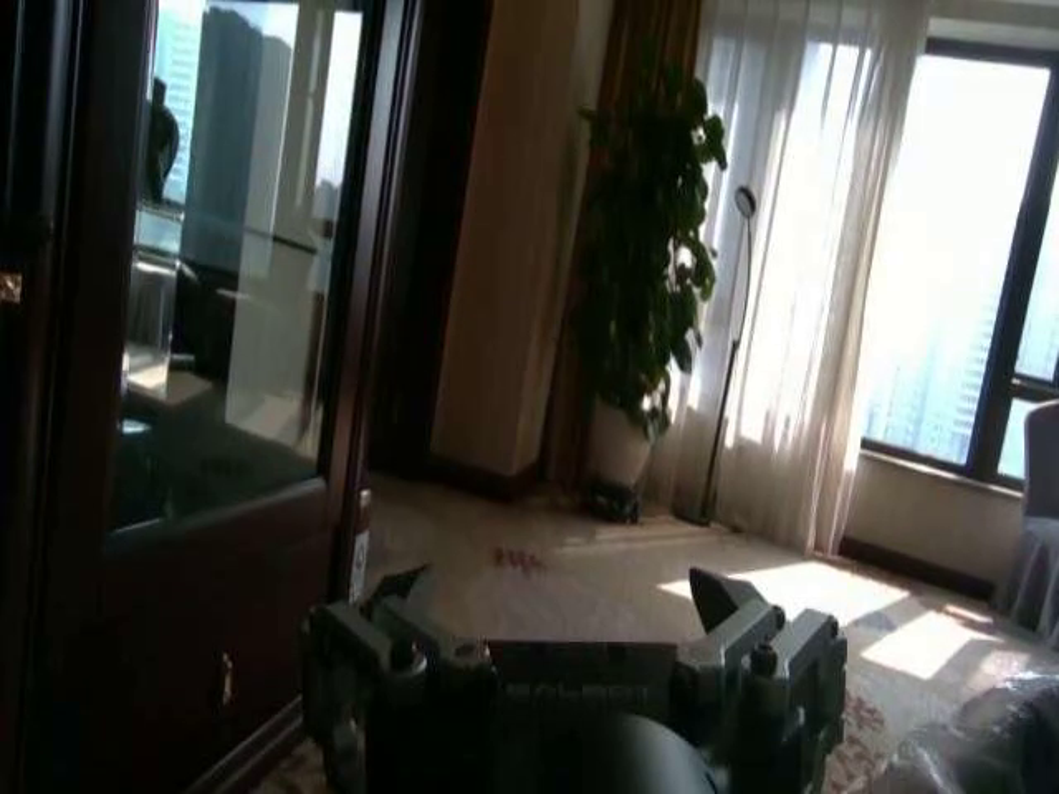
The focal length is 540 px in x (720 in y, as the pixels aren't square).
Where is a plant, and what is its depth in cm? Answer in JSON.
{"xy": [646, 257], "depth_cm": 245.0}
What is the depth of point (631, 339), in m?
2.481
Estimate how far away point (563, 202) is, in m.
2.599
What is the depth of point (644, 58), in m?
2.990
